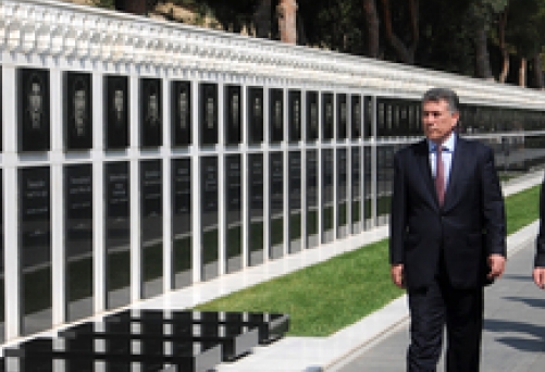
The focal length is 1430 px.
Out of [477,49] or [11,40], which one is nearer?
[11,40]

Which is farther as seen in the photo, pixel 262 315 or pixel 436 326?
pixel 262 315

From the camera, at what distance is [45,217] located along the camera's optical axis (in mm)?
11619

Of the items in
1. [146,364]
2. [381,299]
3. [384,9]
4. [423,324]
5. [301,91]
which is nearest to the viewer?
[423,324]

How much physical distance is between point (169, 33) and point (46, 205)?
3.44 metres

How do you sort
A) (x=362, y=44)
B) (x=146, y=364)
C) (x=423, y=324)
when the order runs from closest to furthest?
(x=423, y=324) → (x=146, y=364) → (x=362, y=44)

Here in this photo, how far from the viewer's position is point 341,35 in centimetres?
5304

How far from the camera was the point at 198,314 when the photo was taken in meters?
11.2

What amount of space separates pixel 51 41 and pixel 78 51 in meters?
0.61

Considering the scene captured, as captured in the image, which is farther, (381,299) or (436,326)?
(381,299)

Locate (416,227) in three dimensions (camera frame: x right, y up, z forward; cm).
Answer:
(77, -22, 759)

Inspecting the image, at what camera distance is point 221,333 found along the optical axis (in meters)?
10.2

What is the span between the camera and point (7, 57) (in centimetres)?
1109

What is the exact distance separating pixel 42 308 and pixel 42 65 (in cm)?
196

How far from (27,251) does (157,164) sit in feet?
10.0

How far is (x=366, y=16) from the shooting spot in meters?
41.3

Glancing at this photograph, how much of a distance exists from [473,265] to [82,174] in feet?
18.3

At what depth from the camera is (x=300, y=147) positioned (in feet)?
63.7

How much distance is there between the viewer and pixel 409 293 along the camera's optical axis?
25.1 ft

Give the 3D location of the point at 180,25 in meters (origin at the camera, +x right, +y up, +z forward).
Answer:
(-0.95, 1.65, 14.82)

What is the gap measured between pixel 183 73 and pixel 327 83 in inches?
238

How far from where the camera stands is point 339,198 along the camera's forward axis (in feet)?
71.9

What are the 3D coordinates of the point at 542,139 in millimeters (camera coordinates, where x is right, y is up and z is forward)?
(10826, 1863, 56871)
